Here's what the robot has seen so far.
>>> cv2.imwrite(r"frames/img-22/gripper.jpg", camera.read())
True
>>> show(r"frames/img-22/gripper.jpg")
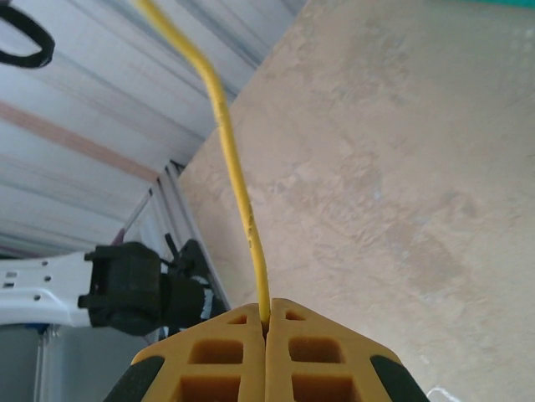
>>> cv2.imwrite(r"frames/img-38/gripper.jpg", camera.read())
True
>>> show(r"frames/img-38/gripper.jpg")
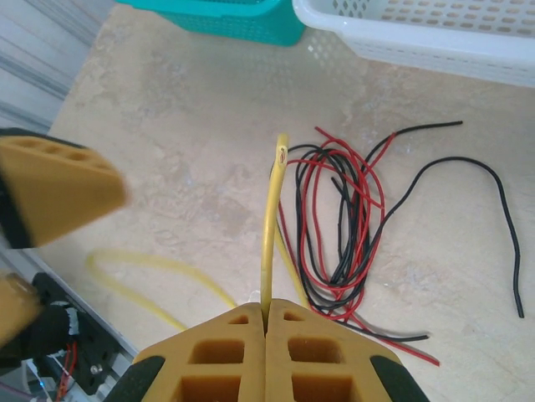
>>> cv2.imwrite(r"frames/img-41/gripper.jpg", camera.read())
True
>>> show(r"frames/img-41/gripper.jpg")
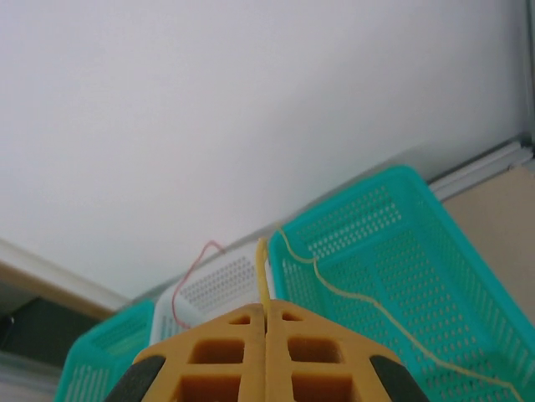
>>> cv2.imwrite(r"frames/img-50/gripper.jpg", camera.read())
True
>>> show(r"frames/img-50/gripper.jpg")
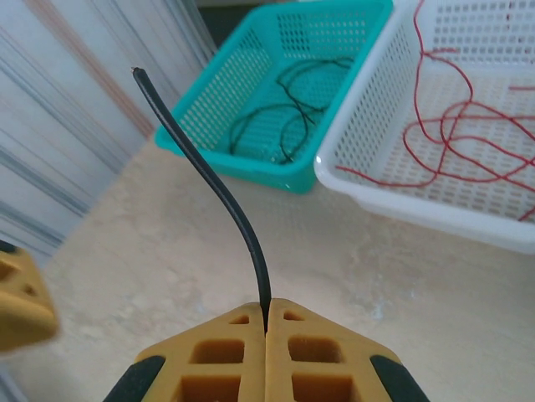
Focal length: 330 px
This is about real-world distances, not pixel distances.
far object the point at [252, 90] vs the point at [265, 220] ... the point at [252, 90]
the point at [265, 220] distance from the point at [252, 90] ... 29 centimetres
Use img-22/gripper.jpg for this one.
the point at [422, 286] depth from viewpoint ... 26 centimetres
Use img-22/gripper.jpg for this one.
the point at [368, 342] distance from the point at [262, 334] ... 2 centimetres
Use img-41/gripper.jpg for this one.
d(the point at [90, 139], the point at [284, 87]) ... 30 centimetres
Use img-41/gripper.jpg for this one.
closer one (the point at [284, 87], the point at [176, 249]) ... the point at [284, 87]
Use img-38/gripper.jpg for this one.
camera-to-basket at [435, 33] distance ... 23 centimetres
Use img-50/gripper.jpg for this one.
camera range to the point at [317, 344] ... 7 centimetres
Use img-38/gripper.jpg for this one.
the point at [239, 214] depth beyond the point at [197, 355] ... 31 centimetres
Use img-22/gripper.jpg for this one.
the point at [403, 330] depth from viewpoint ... 26 centimetres
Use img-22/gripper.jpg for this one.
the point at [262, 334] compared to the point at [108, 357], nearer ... the point at [262, 334]
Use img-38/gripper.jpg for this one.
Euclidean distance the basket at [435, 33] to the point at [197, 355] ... 26 centimetres
